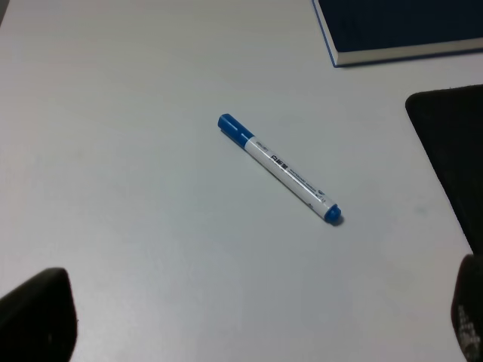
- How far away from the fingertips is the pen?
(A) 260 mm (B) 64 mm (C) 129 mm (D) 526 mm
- (A)
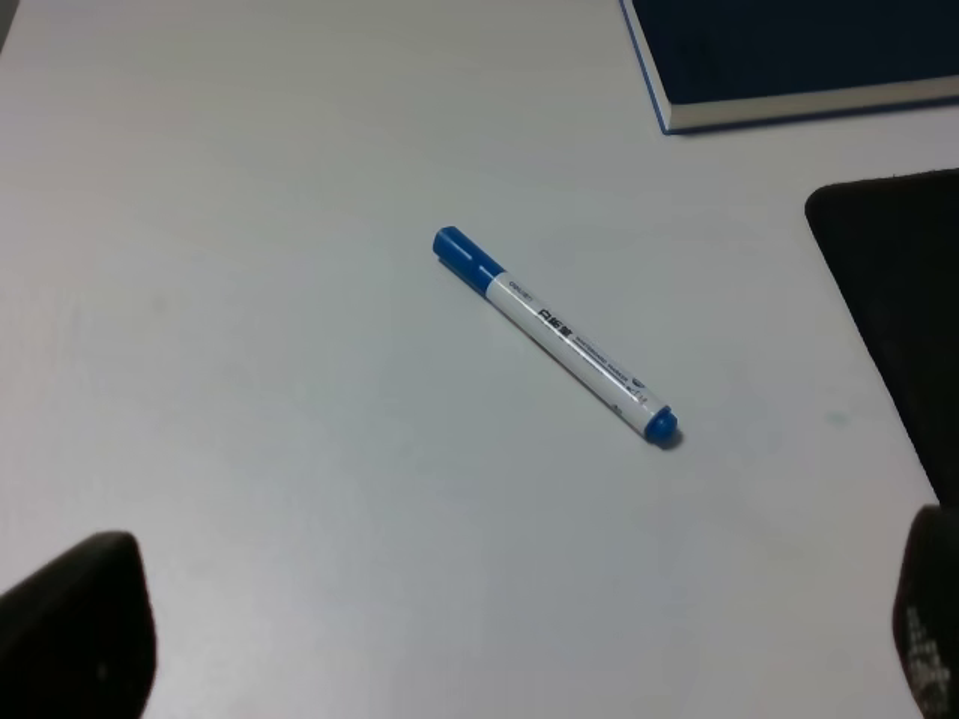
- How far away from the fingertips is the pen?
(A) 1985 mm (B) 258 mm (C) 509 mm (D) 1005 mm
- (B)
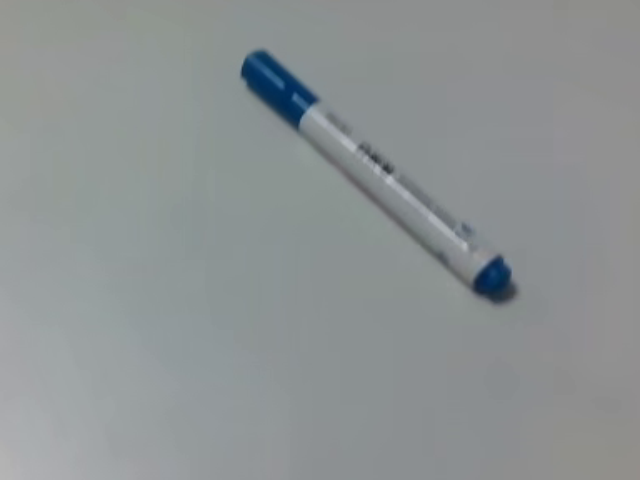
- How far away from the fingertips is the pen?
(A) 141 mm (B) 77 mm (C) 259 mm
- (C)
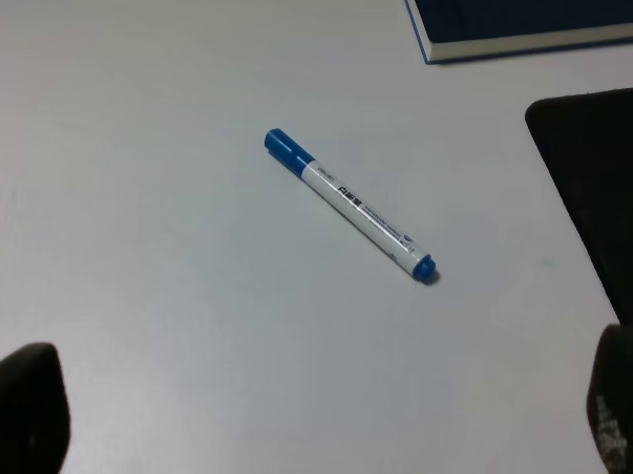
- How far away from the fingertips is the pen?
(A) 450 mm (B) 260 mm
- (B)
